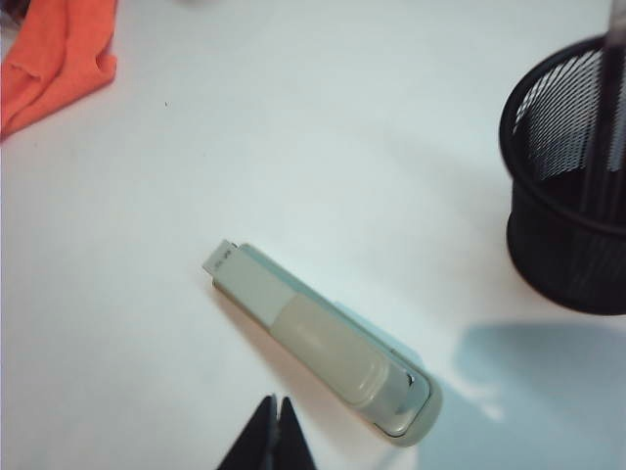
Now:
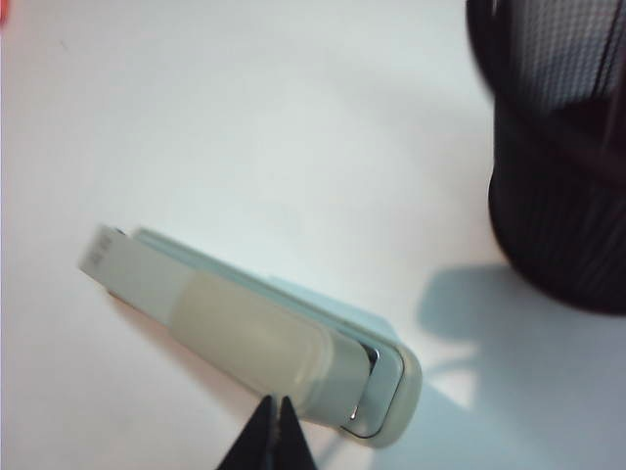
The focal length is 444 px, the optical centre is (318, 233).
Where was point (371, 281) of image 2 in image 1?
[421, 288]
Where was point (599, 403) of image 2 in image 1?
[581, 371]
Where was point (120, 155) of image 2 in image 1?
[220, 191]
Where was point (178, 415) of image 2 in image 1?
[275, 383]
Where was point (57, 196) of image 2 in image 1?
[167, 220]
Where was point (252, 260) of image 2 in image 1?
[330, 272]
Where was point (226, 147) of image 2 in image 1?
[307, 189]
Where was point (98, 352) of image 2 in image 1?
[207, 338]
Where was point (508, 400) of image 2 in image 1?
[519, 370]
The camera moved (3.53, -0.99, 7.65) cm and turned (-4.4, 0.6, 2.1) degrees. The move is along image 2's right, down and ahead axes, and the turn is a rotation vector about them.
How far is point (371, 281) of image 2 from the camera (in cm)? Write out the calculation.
In image 1: (421, 288)
Lens distortion: small
Corrected for the turn = (421, 288) rotated by (4.4, -0.6, -2.1) degrees = (417, 250)
Disparity in x = 417 − 371 = 46 px
Pixels from centre = 417 − 318 = 99 px
Depth = (focal length × move right − pixels from centre × move ahead) ÷ disparity = (444 × 3.53 − 99 × 7.65) ÷ 46 = (1567.32 − 757.35) ÷ 46 = 809.97 ÷ 46 = 17.6 cm
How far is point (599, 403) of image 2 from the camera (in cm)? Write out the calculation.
In image 1: (581, 371)
Lens distortion: small
Corrected for the turn = (581, 371) rotated by (4.4, -0.6, -2.1) degrees = (574, 324)
Disparity in y = 324 − 403 = -79 px
Pixels from centre = 324 − 233 = 91 px
Depth = (focal length × move down − pixels from centre × move ahead) ÷ disparity = (444 × (-0.99) − 91 × 7.65) ÷ (-79) = (-439.56 − 696.15) ÷ (-79) = -1135.71 ÷ (-79) = 14.4 cm
